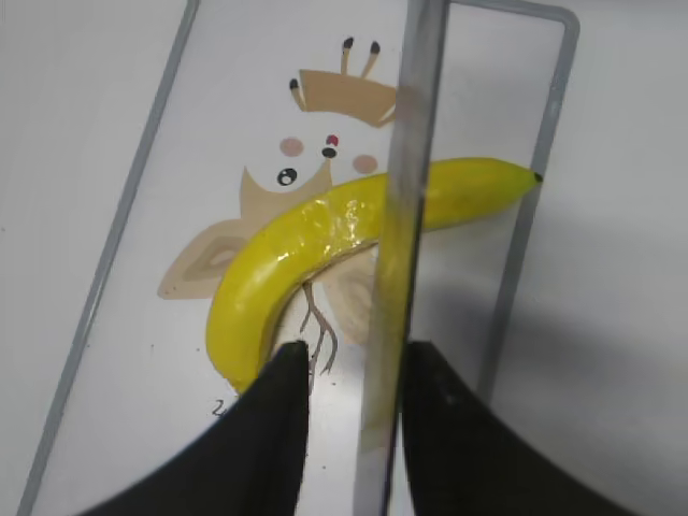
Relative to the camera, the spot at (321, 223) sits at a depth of 257 mm.
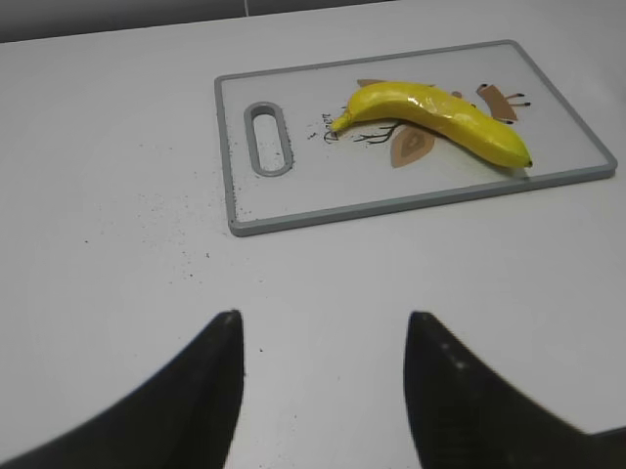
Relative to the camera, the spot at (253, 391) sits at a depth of 331 mm.
